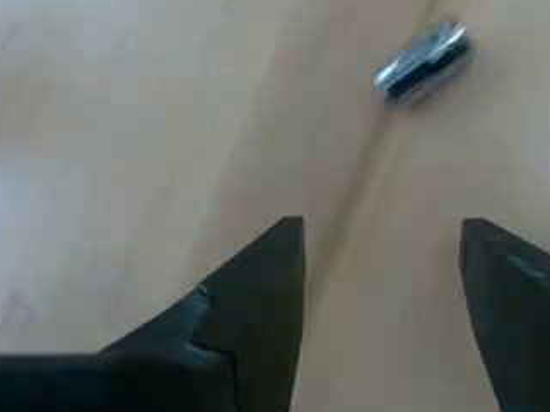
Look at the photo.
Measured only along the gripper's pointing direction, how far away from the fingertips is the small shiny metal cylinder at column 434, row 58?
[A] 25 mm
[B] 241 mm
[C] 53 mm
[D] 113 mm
A
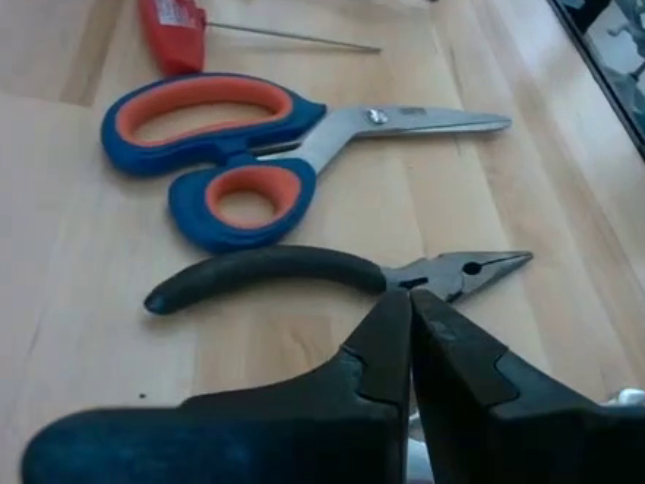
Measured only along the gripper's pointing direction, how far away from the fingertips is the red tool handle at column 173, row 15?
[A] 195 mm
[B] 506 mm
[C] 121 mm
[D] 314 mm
C
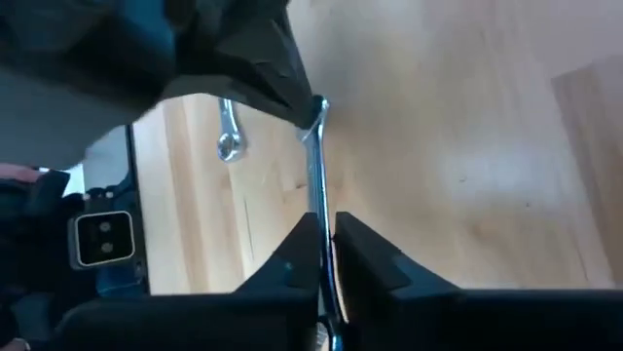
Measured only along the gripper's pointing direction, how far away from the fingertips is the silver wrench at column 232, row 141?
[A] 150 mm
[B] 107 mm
B
